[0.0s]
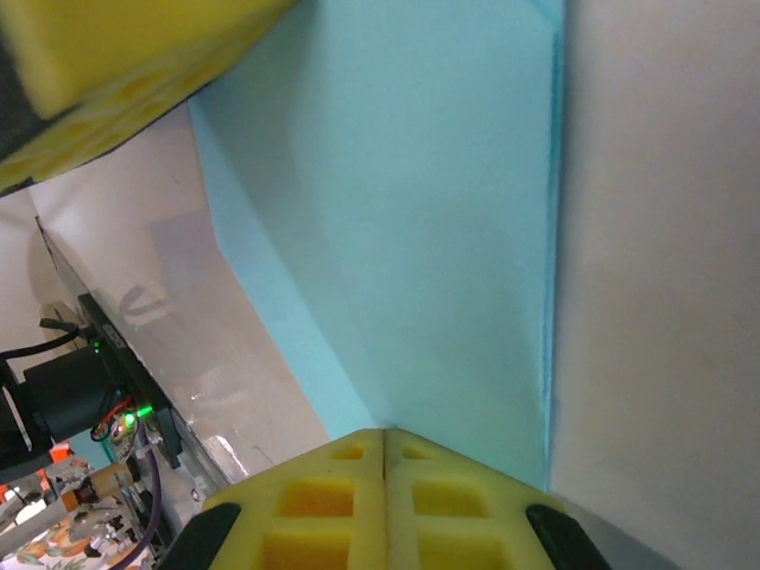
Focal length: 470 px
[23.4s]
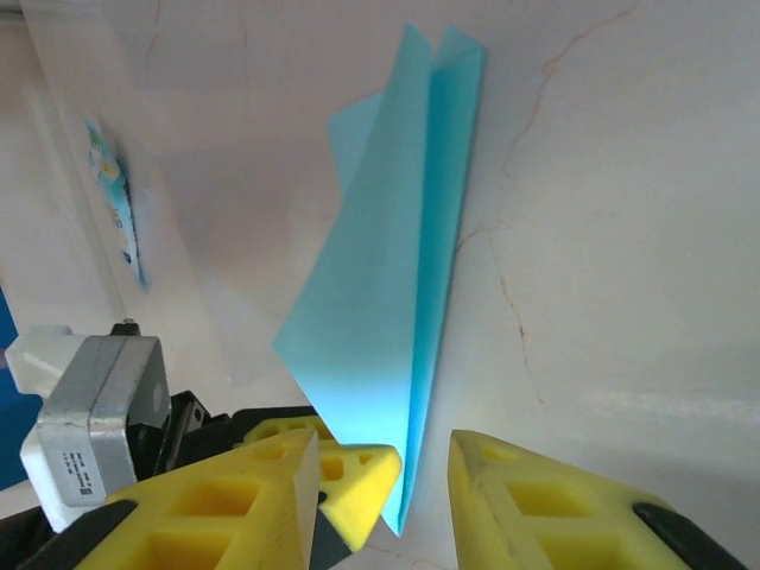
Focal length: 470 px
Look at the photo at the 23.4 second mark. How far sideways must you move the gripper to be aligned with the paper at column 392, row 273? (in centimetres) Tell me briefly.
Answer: Best guess: 0.3 cm to the right.
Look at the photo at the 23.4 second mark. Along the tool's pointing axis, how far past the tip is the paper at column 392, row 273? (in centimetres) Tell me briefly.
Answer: Roughly 8.8 cm ahead of the tips.
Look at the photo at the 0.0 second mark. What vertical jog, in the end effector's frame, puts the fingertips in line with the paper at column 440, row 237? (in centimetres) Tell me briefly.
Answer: Move 4.8 cm up.
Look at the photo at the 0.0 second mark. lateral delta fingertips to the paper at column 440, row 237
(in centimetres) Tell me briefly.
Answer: 0.8 cm to the right, more or less.
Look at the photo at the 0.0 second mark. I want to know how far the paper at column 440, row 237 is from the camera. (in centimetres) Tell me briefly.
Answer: I'd say 6.7 cm.
